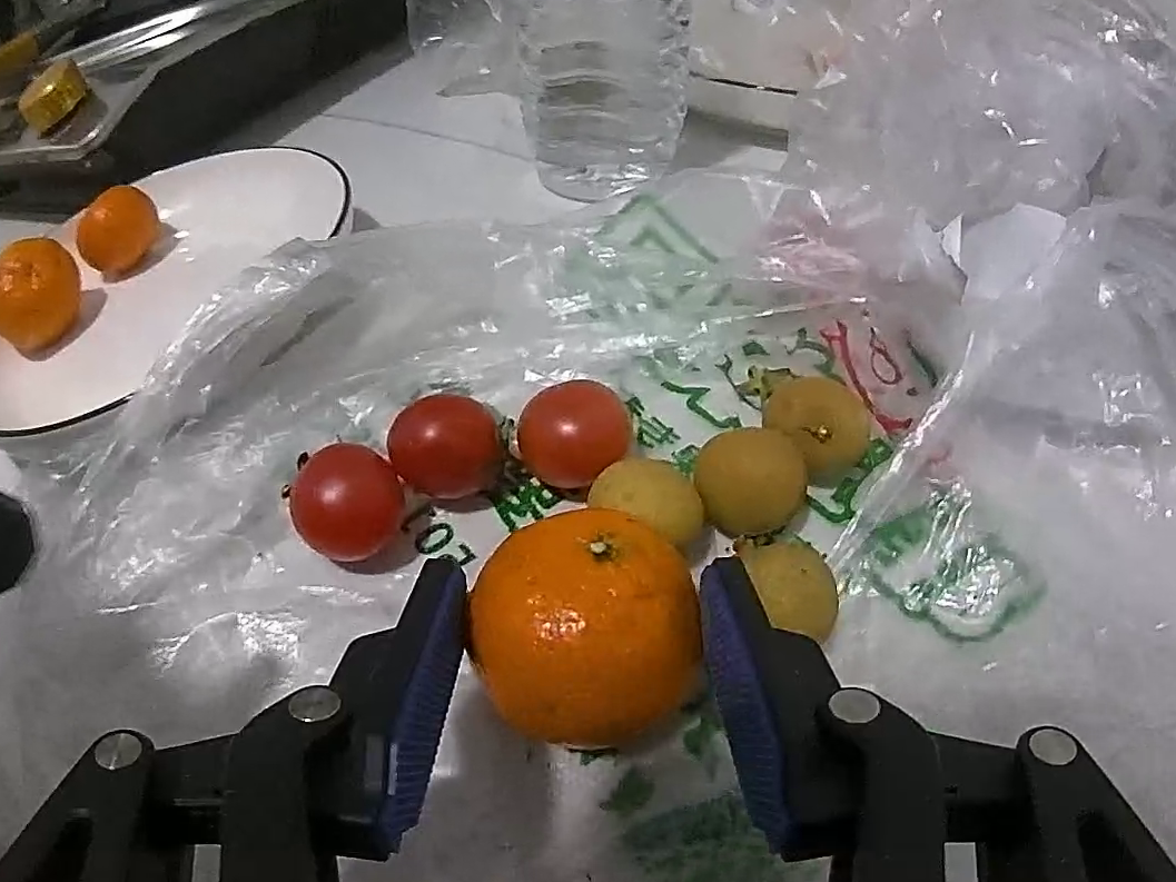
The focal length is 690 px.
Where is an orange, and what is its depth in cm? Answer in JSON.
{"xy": [581, 613], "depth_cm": 10.5}
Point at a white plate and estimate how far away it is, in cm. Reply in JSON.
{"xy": [235, 207], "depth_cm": 26.5}
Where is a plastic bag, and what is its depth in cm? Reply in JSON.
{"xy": [1008, 66], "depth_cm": 14.1}
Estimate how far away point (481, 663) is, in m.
0.112
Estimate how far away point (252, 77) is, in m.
0.352
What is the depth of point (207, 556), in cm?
15.6
